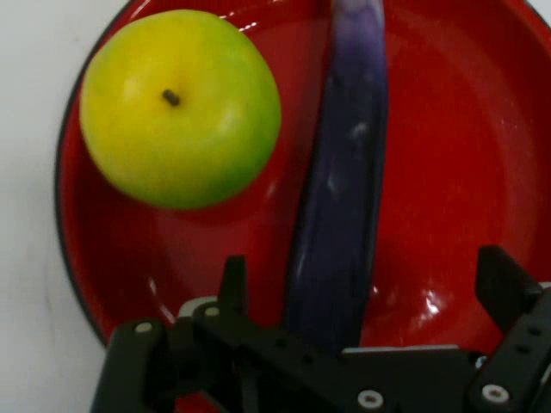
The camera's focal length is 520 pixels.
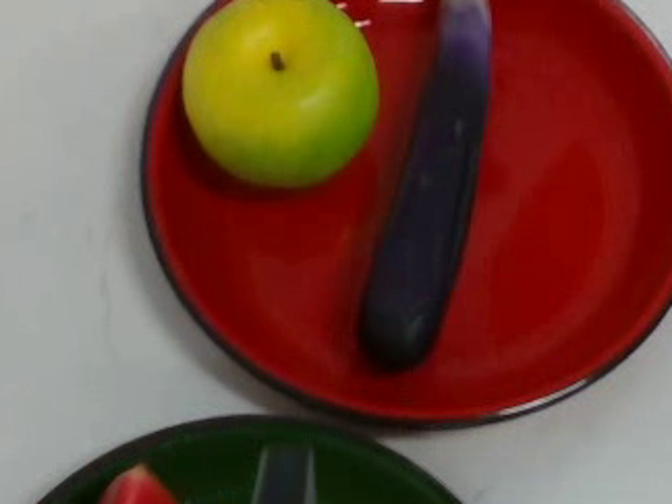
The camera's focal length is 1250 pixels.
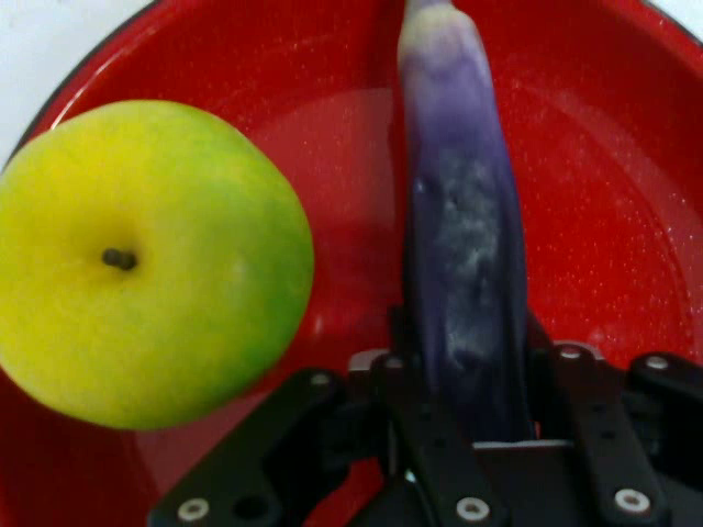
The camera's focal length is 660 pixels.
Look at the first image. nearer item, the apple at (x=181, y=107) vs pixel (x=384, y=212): The apple at (x=181, y=107)
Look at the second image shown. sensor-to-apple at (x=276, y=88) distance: 51.0 cm
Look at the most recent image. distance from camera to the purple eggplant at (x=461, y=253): 15.7 cm
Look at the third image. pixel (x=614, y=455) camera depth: 10.6 cm
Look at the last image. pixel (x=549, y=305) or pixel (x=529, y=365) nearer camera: Pixel (x=529, y=365)
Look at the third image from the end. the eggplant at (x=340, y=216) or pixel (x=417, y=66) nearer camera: The eggplant at (x=340, y=216)
